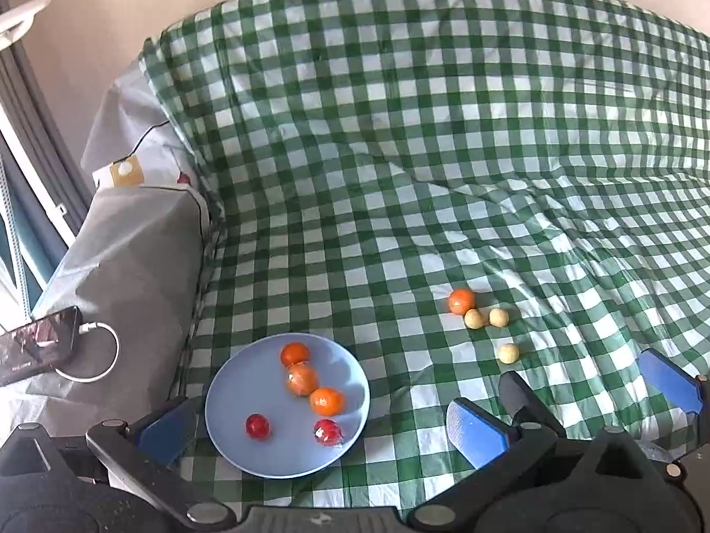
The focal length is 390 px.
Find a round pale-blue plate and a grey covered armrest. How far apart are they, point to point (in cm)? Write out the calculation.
Round pale-blue plate: pixel (231, 418), depth ≈ 43.8 cm
Grey covered armrest: pixel (128, 272), depth ≈ 44.7 cm
Difference in the image plane ≈ 22.5 cm
Depth difference = 44.7 − 43.8 = 0.9 cm
Total distance = √(difference in the image plane² + depth difference²) = √(22.5² + 0.9²) = 22.5 cm
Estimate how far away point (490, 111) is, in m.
0.632
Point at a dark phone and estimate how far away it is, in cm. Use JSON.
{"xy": [31, 346], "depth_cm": 34.3}
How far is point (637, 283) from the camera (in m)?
0.468
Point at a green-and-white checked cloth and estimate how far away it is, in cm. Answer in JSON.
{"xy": [387, 168], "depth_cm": 66.5}
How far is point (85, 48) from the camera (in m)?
0.651
